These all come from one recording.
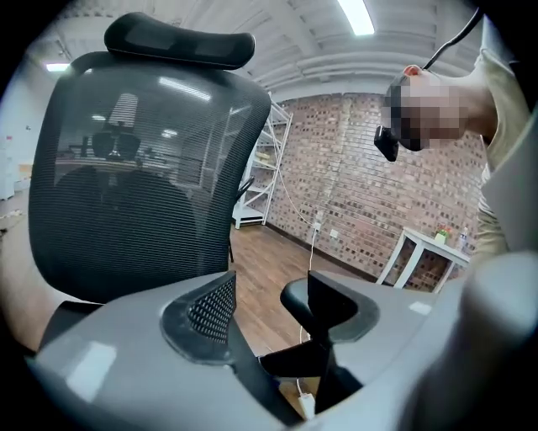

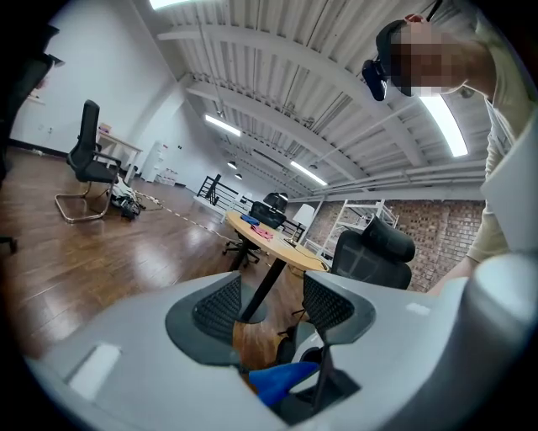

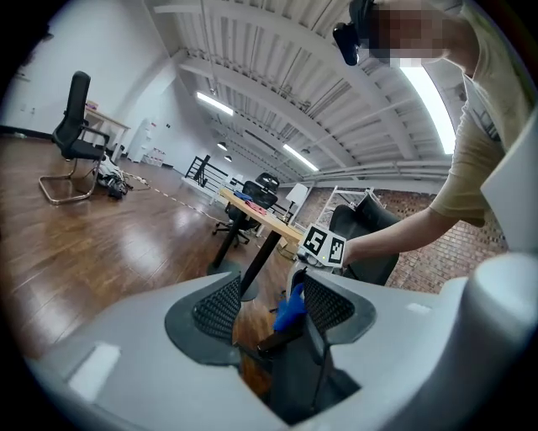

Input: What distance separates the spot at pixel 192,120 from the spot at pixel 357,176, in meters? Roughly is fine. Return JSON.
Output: {"result_m": 5.9}
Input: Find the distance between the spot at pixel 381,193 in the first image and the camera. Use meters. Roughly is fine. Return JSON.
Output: {"result_m": 1.1}
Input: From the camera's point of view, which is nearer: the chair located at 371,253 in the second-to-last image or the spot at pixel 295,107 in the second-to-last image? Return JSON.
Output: {"result": "chair located at 371,253 in the second-to-last image"}
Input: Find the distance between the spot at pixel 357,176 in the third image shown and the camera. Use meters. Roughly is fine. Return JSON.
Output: {"result_m": 2.8}
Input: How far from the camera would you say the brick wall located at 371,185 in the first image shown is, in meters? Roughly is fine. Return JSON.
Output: {"result_m": 1.2}
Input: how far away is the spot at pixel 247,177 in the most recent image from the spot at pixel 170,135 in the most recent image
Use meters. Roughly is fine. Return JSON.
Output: {"result_m": 3.4}
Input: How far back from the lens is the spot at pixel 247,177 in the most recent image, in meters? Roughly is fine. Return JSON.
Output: {"result_m": 5.3}
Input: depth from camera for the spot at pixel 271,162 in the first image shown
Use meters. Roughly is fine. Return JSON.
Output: {"result_m": 2.1}
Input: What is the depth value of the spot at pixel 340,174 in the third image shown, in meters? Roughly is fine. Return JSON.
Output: {"result_m": 3.2}
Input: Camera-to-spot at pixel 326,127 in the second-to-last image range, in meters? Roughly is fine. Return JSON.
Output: {"result_m": 2.2}
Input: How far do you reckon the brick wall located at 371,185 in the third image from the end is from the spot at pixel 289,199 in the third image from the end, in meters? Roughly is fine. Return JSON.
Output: {"result_m": 1.1}
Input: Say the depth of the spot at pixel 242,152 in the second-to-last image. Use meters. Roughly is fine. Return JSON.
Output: {"result_m": 5.1}
